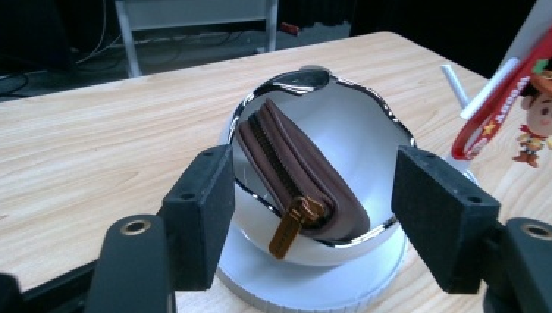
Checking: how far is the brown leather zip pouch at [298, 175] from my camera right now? 14.7 cm
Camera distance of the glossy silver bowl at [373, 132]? 24.0 cm
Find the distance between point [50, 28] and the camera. 122.7 cm
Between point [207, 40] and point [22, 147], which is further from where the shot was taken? point [207, 40]
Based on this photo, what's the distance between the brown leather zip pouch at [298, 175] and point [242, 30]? 205.2 cm
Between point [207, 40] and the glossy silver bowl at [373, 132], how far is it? 194.5 cm
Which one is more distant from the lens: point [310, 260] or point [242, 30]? point [242, 30]
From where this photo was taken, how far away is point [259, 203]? 16.6 cm
